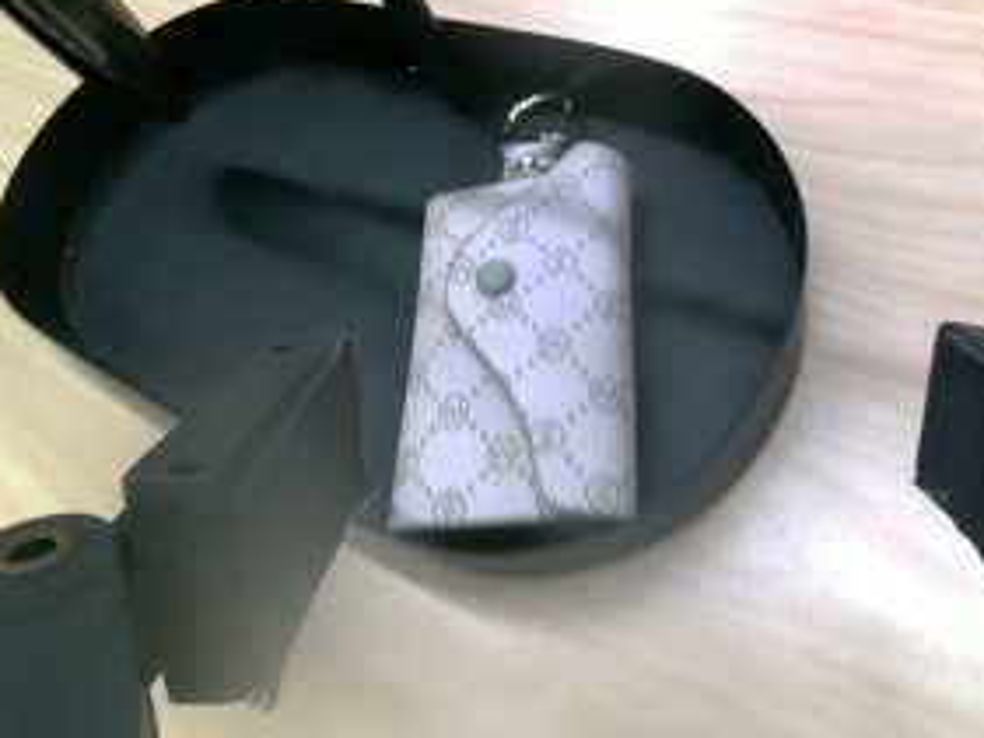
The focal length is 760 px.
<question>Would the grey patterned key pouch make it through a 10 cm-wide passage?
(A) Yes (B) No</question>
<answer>(A) Yes</answer>
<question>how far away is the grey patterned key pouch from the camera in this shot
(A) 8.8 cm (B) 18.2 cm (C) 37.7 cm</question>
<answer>(B) 18.2 cm</answer>
